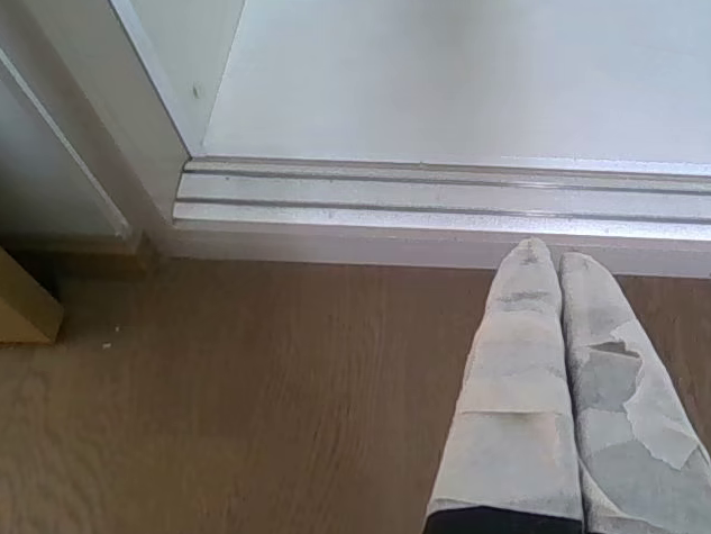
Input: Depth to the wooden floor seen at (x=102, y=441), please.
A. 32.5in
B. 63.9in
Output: A
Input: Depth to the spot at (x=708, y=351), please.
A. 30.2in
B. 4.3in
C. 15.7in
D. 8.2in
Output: A
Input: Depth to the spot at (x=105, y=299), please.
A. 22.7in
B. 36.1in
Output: B
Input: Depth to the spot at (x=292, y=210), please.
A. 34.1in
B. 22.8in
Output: A
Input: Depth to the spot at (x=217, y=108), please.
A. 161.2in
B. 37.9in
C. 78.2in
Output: B
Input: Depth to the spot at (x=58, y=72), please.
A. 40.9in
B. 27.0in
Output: B
